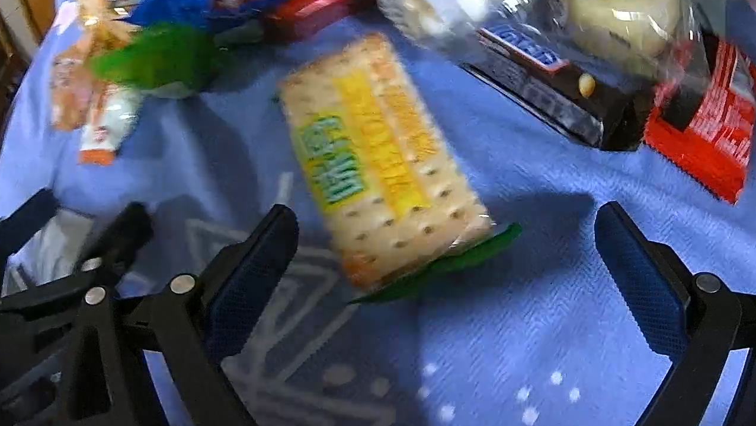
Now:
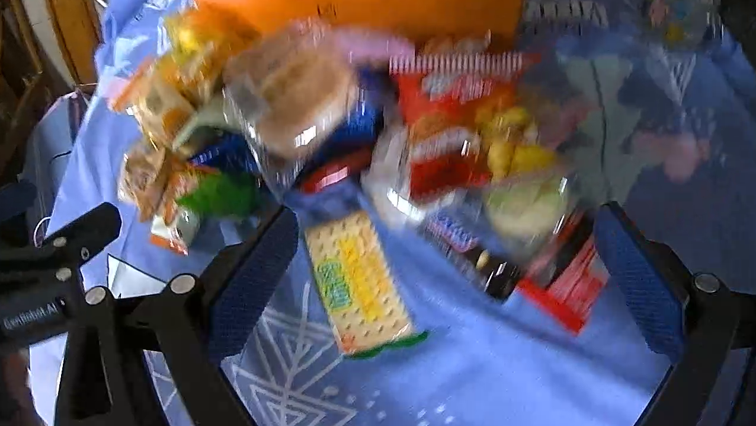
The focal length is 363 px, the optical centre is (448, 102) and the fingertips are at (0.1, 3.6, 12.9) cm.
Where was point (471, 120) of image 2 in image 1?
out of view
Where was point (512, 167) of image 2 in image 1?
out of view
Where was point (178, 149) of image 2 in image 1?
[113, 12]
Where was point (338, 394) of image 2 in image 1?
[353, 381]
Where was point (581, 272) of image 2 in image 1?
[725, 97]
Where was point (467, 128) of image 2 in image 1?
out of view
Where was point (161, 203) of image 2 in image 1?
[91, 103]
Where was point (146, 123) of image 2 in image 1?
out of view
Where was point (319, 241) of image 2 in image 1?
[300, 87]
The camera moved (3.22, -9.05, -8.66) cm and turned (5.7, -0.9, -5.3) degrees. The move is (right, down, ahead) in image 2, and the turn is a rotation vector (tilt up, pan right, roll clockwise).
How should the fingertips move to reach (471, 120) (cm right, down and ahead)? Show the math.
In image 1: out of view, so can't triangulate
Depth by eye ≈ 20.3 cm
Right of the camera = (x − centre x) × depth ÷ focal length = (471 − 448) × 20.3 ÷ 363 = 1.3 cm
Down from the camera = (y − centre y) × depth ÷ focal length = (120 − 102) × 20.3 ÷ 363 = 1.0 cm
Offset = (right, down, depth) − fingertips = (1.3, 1.0, 20.3) − (0.1, 3.6, 12.9) = (1.2, -2.6, 7.4) cm
Would closing now pinch that exact spot? no
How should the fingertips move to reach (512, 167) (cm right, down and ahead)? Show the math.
In image 1: out of view, so can't triangulate
Depth by eye ≈ 19.5 cm
Right of the camera = (x − centre x) × depth ÷ focal length = (512 − 448) × 19.5 ÷ 363 = 3.4 cm
Down from the camera = (y − centre y) × depth ÷ focal length = (167 − 102) × 19.5 ÷ 363 = 3.5 cm
Offset = (right, down, depth) − fingertips = (3.4, 3.5, 19.5) − (0.1, 3.6, 12.9) = (3.3, -0.1, 6.6) cm
Would closing now pinch that exact spot? no
